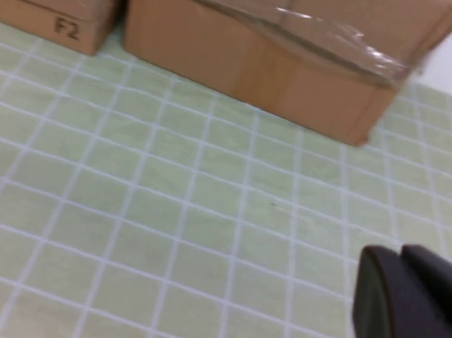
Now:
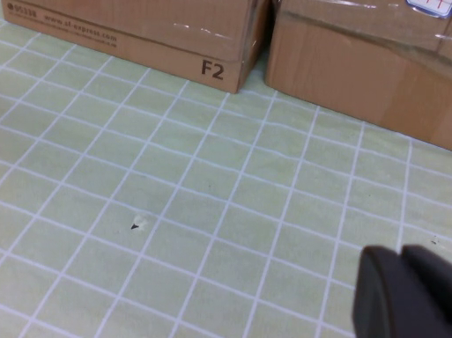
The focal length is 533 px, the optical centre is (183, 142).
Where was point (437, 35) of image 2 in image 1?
[281, 9]
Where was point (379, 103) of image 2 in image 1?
[229, 73]
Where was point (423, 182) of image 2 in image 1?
[265, 149]
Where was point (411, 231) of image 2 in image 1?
[253, 193]
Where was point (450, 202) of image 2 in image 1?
[288, 168]
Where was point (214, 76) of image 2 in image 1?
[69, 35]
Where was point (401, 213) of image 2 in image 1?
[244, 176]
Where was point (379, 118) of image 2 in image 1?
[229, 88]
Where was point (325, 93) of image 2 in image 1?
[181, 61]
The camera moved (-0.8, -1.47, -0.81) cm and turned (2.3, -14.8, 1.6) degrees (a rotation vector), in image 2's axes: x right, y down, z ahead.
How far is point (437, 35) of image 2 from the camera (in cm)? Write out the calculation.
In image 1: (281, 9)
Lens distortion: small
With the camera's turn undone = (281, 9) rotated by (-2.3, 14.8, -1.6) degrees = (428, 16)
Parallax in y = 16 - 35 = -19 px
Pixels from centre = 16 - 142 = -126 px
Depth = (focal length × move down - pixels from centre × move ahead) / parallax = (533 × (-1.47) - (-126) × (-0.81)) / (-19) = (-783.51 - 102.06) / (-19) = -885.57 / (-19) = 46.6 cm
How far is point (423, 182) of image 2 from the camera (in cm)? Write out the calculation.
In image 1: (265, 149)
Lens distortion: small
With the camera's turn undone = (265, 149) rotated by (-2.3, 14.8, -1.6) degrees = (416, 167)
Parallax in y = 167 - 182 = -15 px
Pixels from centre = 167 - 142 = 25 px
Depth = (focal length × move down - pixels from centre × move ahead) / parallax = (533 × (-1.47) - 25 × (-0.81)) / (-15) = (-783.51 - (-20.25)) / (-15) = -763.26 / (-15) = 50.9 cm
